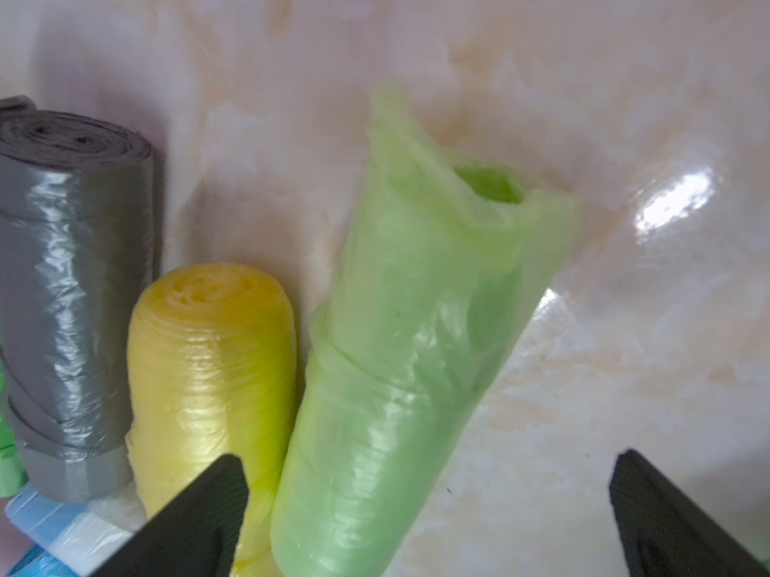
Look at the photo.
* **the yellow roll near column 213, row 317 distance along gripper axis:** 3.2 cm.
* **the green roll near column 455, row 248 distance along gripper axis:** 0.7 cm.
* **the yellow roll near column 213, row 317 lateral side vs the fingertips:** Left.
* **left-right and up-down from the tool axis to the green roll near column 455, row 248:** Right by 0.6 cm; up by 5.3 cm.
